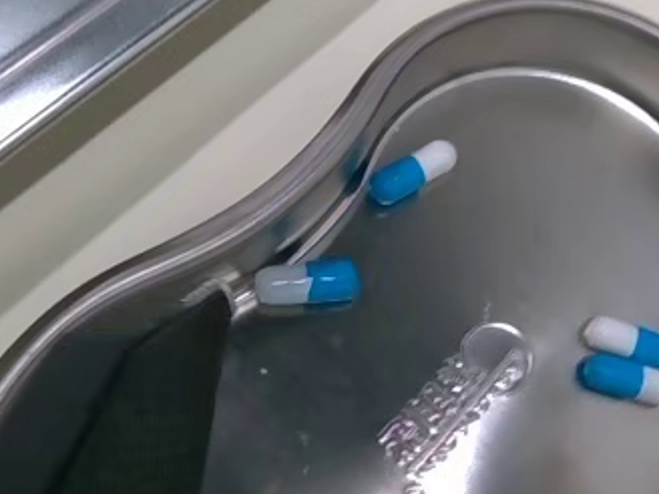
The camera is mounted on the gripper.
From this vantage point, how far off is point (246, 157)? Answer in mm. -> 175 mm
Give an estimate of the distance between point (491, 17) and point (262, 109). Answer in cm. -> 5.5 cm
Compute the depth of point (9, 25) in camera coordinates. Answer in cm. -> 18.3 cm
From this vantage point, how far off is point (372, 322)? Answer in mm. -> 164 mm
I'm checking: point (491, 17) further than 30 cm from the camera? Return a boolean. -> false
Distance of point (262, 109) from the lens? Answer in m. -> 0.179 m
